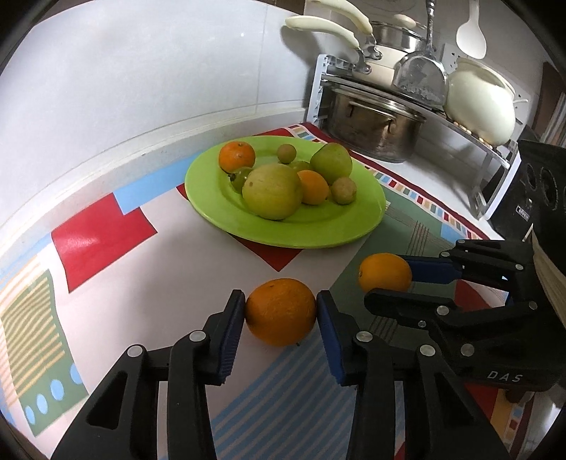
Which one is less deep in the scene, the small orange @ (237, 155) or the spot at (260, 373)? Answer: The spot at (260, 373)
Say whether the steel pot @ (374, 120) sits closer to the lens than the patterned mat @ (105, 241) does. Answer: No
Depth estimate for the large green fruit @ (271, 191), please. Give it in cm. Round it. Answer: 16 centimeters
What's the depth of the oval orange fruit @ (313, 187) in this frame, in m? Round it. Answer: 0.20 meters
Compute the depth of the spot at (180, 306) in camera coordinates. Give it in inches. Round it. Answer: 5 inches
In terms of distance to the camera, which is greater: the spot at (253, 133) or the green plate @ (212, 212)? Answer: The spot at (253, 133)
